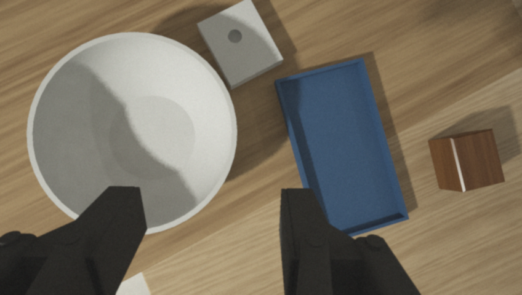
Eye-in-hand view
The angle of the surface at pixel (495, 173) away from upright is 90°.
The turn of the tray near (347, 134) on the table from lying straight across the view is 74°.
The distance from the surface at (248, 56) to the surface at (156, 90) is 84 mm.
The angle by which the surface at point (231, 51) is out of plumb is 90°.
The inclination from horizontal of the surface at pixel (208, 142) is 37°.
